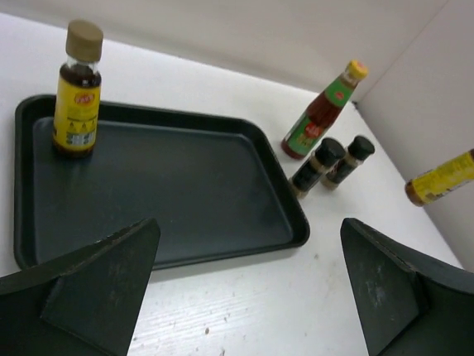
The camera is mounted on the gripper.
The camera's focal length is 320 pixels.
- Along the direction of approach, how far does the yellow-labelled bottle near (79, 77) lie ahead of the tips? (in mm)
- 194 mm
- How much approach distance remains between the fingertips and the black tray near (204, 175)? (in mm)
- 226 mm
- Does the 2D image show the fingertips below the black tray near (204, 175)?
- yes
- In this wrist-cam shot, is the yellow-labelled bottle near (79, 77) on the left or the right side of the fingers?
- left
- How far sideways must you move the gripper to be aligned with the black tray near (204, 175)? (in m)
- 0.072 m to the left
